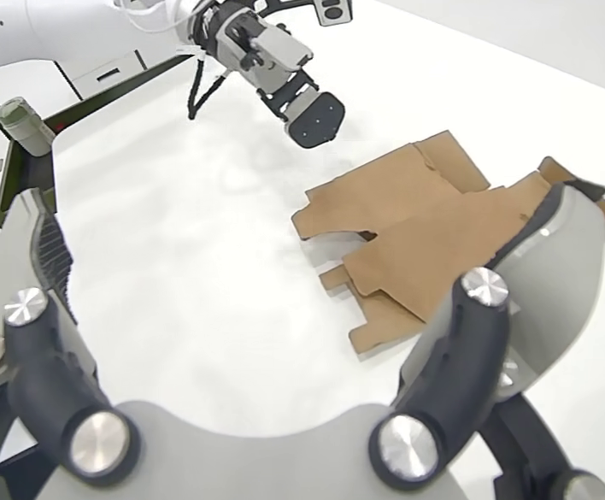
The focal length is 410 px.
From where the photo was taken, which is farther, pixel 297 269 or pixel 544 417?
pixel 297 269

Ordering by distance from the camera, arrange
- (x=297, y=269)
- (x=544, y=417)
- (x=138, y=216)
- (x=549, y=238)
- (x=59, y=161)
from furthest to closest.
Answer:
1. (x=59, y=161)
2. (x=138, y=216)
3. (x=297, y=269)
4. (x=544, y=417)
5. (x=549, y=238)

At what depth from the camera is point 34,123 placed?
786 mm

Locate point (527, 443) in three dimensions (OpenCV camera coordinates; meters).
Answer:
(0.041, 0.035, 0.084)

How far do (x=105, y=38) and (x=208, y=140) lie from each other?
0.632ft

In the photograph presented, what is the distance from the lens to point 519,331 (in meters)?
0.087

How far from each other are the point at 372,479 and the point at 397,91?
50.8 cm

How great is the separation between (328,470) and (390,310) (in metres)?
0.294

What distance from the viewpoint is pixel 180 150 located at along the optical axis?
0.554 m

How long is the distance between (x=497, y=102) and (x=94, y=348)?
0.492 metres

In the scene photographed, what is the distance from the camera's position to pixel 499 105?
1.454 feet

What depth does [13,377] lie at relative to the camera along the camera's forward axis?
71 mm

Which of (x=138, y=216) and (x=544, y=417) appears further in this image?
(x=138, y=216)

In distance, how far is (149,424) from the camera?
66 mm

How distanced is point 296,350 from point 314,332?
0.020m

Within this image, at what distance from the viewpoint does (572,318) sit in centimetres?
8.4

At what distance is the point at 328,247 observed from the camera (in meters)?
0.406

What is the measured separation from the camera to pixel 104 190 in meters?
0.547

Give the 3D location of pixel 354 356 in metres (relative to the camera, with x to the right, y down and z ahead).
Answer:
(0.037, 0.083, 0.346)

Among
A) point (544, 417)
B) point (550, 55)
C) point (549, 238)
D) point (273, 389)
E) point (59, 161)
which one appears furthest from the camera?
point (550, 55)

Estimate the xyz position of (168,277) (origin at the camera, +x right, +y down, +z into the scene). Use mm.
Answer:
(-144, 31, 436)

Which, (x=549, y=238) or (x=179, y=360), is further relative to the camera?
(x=179, y=360)

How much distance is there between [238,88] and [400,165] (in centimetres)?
33.0
